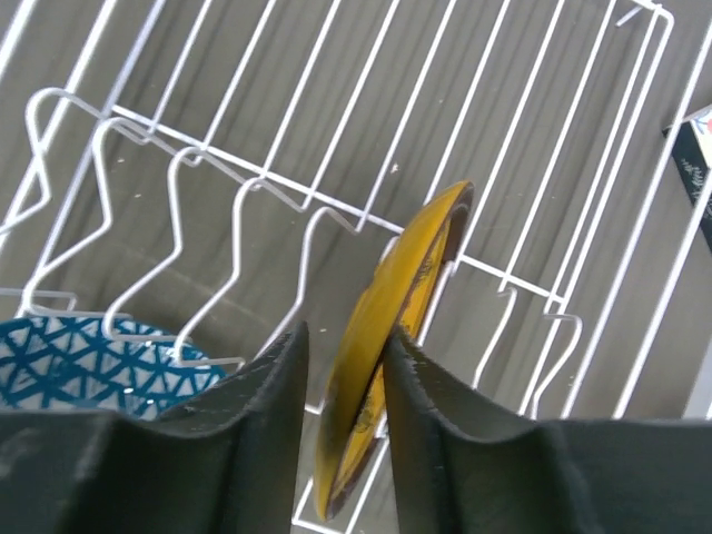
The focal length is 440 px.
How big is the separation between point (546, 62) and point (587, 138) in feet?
0.184

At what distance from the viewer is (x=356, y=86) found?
0.849 ft

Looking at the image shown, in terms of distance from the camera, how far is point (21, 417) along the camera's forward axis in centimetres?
3.4

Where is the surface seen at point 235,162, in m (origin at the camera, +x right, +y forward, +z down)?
(-0.069, 0.248, -0.062)

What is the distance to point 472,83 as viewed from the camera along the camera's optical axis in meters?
0.271

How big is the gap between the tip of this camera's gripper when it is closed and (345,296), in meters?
0.111

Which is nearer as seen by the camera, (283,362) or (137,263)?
(283,362)

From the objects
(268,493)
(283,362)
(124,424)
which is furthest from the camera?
(283,362)

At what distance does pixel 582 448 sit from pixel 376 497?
269mm

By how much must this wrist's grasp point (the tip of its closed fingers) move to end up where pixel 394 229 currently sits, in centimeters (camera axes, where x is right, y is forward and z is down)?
(2.7, 11.5, -4.5)

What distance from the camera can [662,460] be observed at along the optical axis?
0.032 meters

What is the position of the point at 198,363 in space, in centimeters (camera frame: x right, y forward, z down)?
(-7.9, 21.8, 4.6)

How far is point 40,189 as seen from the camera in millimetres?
234

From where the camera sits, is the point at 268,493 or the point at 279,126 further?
the point at 279,126

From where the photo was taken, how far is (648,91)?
29.1 cm

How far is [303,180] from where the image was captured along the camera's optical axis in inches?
10.05

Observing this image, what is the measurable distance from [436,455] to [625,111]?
1.042ft

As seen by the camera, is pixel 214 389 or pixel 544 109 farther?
pixel 544 109

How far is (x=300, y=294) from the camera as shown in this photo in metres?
0.254

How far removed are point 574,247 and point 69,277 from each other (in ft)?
1.003

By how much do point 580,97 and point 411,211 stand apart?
0.455ft

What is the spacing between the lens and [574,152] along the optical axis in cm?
28.3

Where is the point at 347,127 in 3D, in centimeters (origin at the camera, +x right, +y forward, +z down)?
(-0.5, 25.9, -8.5)

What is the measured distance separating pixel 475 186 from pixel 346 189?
0.268ft

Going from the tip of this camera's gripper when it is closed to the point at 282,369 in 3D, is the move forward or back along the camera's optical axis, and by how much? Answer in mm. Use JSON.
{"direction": "back", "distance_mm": 51}

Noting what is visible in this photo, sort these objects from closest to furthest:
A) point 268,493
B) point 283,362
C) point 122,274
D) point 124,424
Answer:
1. point 124,424
2. point 268,493
3. point 283,362
4. point 122,274

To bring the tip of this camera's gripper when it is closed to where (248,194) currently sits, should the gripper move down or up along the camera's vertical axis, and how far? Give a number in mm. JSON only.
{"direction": "up", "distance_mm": 64}
